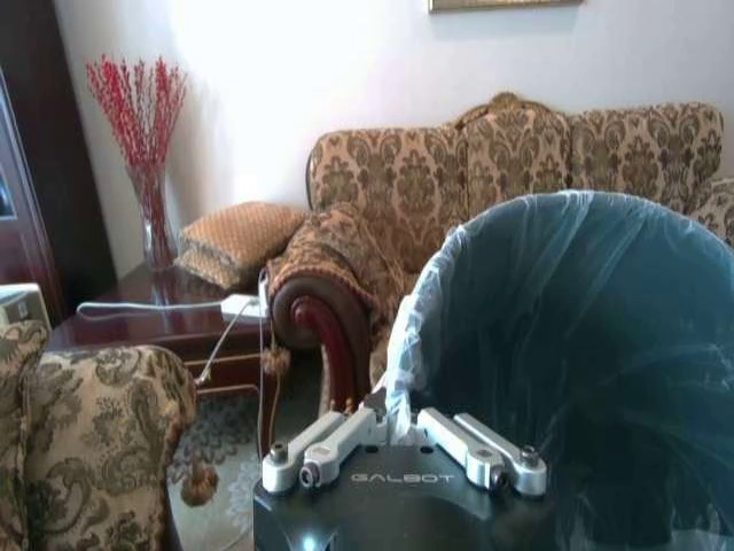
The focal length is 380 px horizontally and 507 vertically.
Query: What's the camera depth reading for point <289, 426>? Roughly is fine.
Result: 5 ft
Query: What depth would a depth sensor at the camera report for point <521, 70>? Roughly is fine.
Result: 7 ft
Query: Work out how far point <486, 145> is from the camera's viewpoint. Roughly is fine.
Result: 6 ft
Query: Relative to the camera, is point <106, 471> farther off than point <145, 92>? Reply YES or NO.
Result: NO
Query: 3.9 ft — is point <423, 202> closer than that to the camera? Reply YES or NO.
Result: NO
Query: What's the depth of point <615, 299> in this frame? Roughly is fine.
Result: 1 ft
